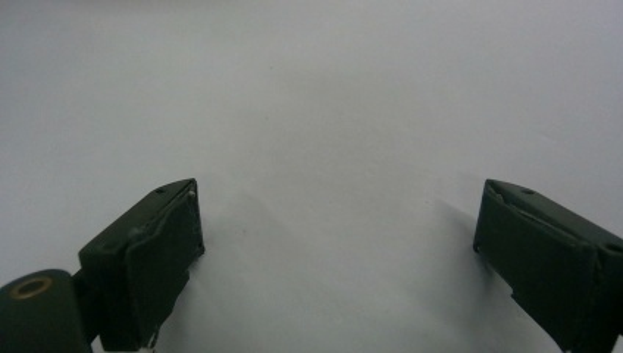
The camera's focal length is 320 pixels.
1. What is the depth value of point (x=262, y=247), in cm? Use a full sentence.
From where the picture was taken, point (x=262, y=247) is about 10 centimeters away.
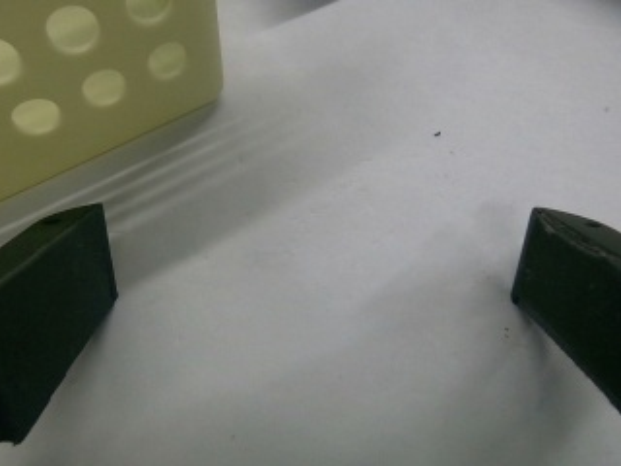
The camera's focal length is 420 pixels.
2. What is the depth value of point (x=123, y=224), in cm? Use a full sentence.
From where the picture was taken, point (x=123, y=224) is about 10 centimeters away.
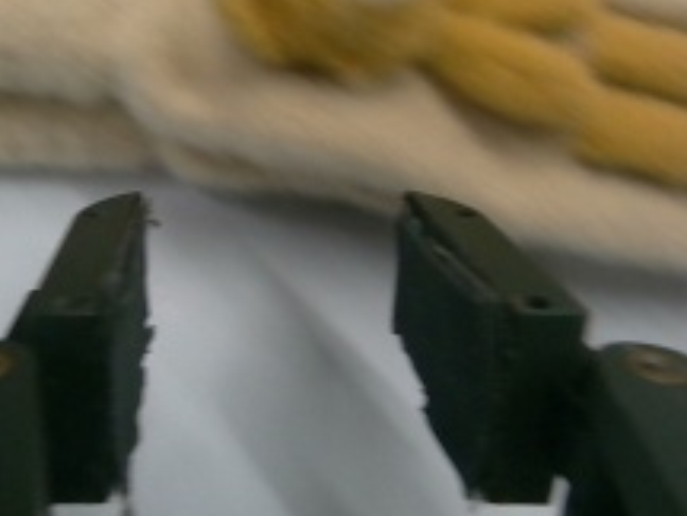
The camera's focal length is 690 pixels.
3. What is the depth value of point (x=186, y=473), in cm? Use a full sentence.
From where the picture was taken, point (x=186, y=473) is about 12 centimeters away.
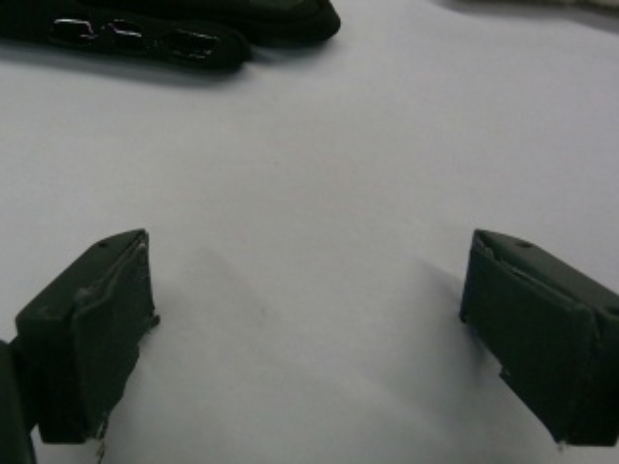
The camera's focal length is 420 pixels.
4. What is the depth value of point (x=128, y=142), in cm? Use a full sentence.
From where the picture was taken, point (x=128, y=142) is about 13 centimeters away.
